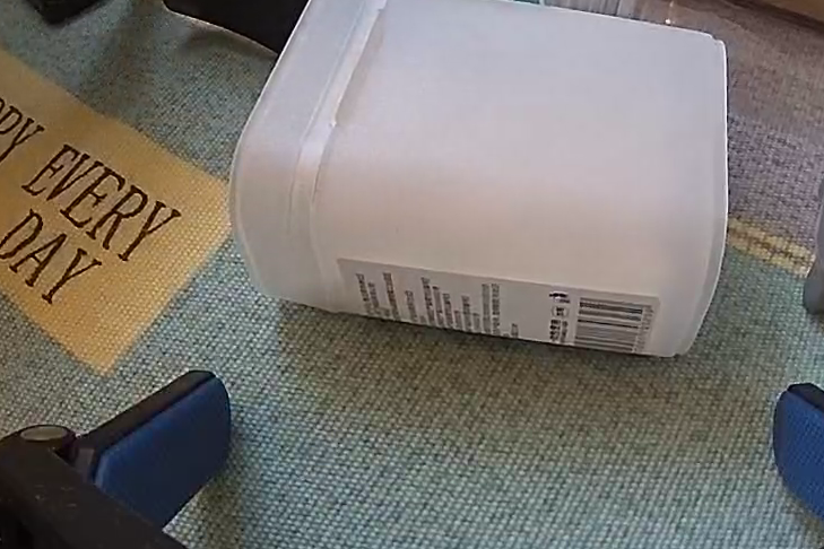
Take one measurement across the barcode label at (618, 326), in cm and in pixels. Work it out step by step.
Real size ≈ 1.2 cm
Edges: (577, 322), (648, 329)
Size in the image = √((648 - 577)² + (329 - 322)²) = 71 px
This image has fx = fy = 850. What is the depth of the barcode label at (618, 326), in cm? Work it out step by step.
Distance from the camera = focal length × real size / size in the image = 850 × 1.2 / 71 = 14.4 cm
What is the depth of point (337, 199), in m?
0.136
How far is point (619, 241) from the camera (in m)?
0.131
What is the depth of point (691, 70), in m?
0.152
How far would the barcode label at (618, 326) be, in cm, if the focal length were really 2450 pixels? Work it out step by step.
Distance from the camera = focal length × real size / size in the image = 2450 × 1.2 / 71 = 41.4 cm
